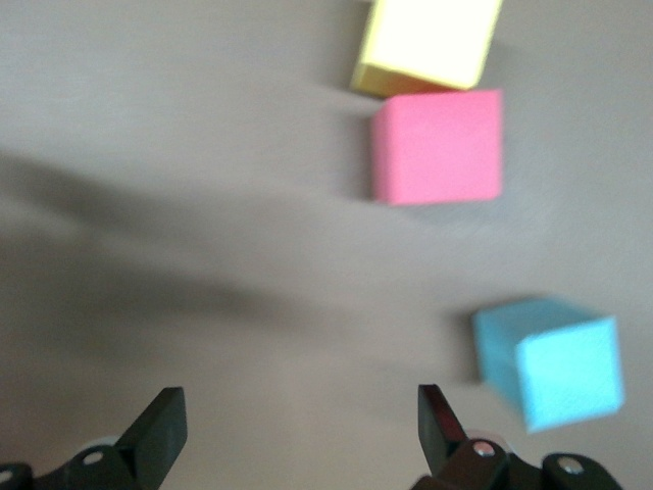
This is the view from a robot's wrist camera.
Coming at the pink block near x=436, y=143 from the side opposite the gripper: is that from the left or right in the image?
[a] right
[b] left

a

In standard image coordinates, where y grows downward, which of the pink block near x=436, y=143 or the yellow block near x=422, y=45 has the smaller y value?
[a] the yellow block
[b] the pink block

a

